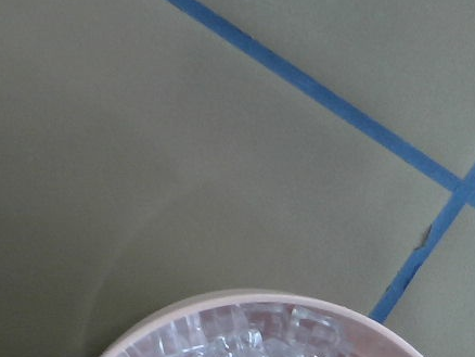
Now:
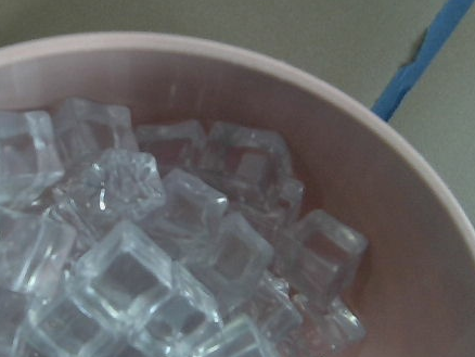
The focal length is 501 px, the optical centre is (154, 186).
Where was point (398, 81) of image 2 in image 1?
[413, 259]
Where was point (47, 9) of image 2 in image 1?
[177, 216]
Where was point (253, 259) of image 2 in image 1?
out of view
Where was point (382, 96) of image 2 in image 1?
[402, 269]
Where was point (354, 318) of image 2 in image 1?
out of view
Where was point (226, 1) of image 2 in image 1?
[294, 210]
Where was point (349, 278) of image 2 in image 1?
out of view
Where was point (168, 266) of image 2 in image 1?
out of view
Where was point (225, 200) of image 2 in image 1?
[304, 356]
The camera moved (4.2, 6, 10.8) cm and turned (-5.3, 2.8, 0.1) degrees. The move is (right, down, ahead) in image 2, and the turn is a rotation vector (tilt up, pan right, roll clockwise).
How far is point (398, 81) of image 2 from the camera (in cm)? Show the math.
Same point in image 1: (413, 259)
Lens distortion: small
Without the rotation = (413, 259) rotated by (5.3, -2.8, -0.1) degrees = (381, 211)
Disparity in y = 211 - 81 = 130 px
Pixels from centre = 211 - 186 = 25 px
Depth = (focal length * move down - pixels from centre * move ahead) / disparity = (501 * 6 - 25 * 10.8) / 130 = (3006 - 270) / 130 = 2736 / 130 = 21.0 cm
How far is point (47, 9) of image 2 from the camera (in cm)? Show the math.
Same point in image 1: (177, 216)
Lens distortion: small
Without the rotation = (177, 216) rotated by (5.3, -2.8, -0.1) degrees = (152, 170)
Disparity in y = 170 - 9 = 161 px
Pixels from centre = 170 - 186 = -16 px
Depth = (focal length * move down - pixels from centre * move ahead) / disparity = (501 * 6 - (-16) * 10.8) / 161 = (3006 - (-172.8)) / 161 = 3178.8 / 161 = 19.7 cm
